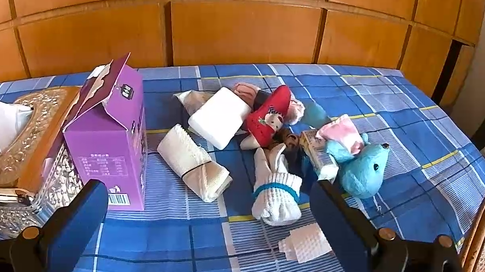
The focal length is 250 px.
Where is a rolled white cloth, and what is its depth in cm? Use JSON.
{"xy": [191, 162], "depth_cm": 29.2}
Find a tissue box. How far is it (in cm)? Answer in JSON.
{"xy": [22, 156], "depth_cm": 16.8}
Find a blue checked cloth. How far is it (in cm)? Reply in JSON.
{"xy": [173, 259], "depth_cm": 20.4}
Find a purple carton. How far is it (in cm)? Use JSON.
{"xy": [111, 141], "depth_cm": 19.1}
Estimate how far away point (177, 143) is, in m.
0.306
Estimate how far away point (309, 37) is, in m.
0.578
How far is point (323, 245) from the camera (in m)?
0.187
